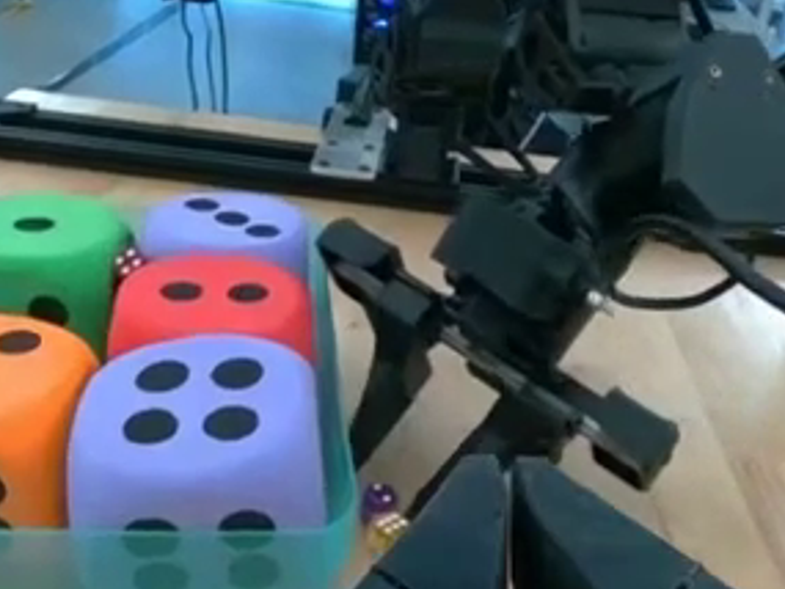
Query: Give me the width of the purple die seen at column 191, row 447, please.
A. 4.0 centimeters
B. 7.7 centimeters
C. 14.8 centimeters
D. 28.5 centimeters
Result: B
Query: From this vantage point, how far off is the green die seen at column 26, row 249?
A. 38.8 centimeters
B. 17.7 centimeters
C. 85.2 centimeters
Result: A
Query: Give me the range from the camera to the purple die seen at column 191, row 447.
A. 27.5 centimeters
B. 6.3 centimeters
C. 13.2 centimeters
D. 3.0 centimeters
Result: A
